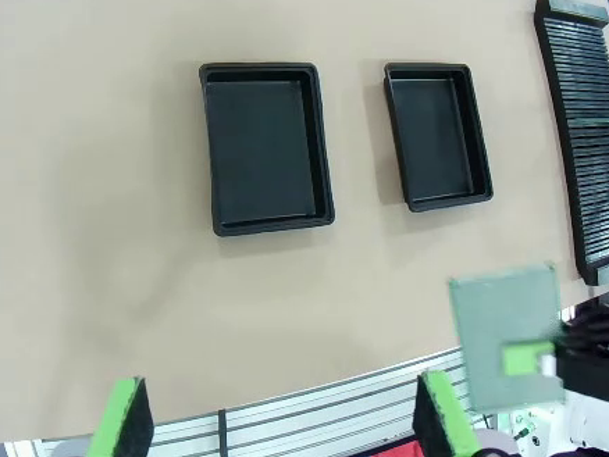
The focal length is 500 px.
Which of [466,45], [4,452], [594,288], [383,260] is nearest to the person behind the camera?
[383,260]

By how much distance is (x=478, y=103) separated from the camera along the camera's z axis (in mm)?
685

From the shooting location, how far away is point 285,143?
58.2 centimetres

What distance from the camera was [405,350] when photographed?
0.632 meters

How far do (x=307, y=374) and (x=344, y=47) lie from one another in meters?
0.410

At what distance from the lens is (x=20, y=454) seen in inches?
22.82

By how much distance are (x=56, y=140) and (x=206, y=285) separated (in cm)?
23.2

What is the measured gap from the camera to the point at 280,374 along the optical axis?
0.574 m

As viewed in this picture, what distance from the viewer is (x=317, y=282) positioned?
0.593 metres

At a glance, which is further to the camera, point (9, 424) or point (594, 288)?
point (594, 288)

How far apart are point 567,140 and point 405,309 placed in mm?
396

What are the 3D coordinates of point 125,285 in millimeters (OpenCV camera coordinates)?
(-193, 62, 516)

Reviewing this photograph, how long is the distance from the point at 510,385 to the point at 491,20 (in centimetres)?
58.4

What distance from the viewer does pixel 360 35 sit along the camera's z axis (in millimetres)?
621

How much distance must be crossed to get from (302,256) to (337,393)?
0.274m

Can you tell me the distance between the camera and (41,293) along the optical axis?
48.3 cm

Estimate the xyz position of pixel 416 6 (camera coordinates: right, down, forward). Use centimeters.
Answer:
(16.1, -31.6, 65.5)

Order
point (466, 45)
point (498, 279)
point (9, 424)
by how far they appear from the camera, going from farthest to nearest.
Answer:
point (466, 45), point (9, 424), point (498, 279)

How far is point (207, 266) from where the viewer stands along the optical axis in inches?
21.59

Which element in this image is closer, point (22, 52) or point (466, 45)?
point (22, 52)

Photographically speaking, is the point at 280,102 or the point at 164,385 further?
the point at 280,102

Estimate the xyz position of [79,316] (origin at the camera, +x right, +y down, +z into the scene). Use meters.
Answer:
(-0.241, 0.095, 0.498)

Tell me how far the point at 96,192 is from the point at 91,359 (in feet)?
0.599
